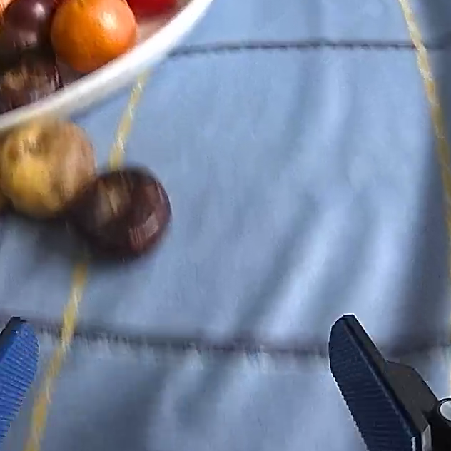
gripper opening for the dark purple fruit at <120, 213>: 4 cm
